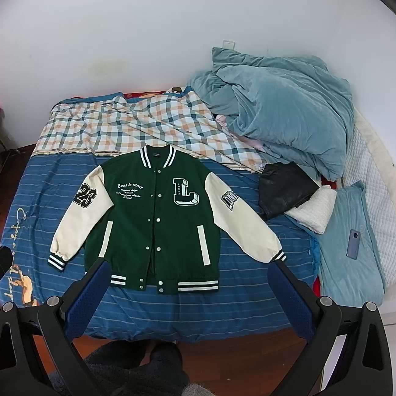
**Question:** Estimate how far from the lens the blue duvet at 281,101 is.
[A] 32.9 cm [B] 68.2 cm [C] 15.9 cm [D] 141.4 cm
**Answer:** B

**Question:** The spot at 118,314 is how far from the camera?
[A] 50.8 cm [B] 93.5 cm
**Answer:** A

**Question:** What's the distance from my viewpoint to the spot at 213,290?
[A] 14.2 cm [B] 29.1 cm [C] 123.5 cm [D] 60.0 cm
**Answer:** D

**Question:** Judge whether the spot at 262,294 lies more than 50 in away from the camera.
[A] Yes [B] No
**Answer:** B

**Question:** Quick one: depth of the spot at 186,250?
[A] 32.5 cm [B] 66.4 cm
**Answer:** B

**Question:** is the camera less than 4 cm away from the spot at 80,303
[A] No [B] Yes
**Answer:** A

